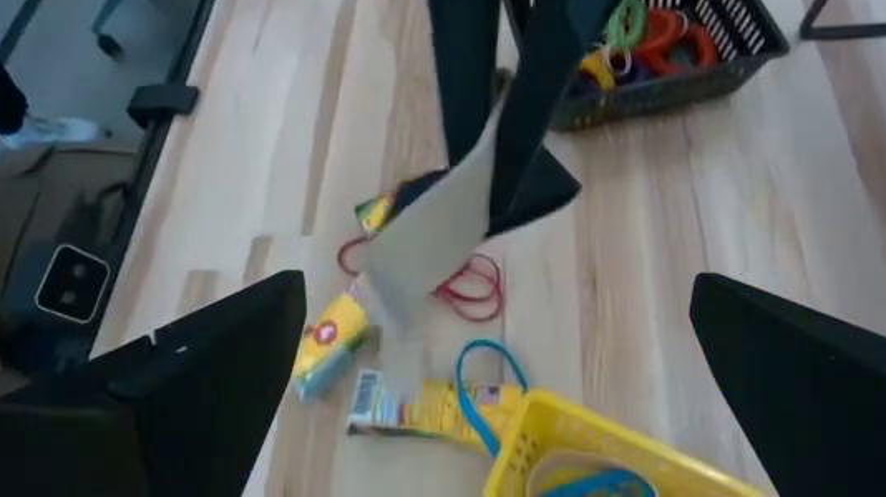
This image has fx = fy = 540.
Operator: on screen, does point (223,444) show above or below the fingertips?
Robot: In the image, point (223,444) is below the fingertips.
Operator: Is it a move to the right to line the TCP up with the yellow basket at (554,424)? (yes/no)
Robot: Yes
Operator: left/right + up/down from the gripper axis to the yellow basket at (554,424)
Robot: You'd move 40 millimetres right and 138 millimetres down.
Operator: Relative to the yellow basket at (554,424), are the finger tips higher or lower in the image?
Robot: The finger tips are higher in the image.
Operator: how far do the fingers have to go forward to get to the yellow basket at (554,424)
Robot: About 110 millimetres along the axis.
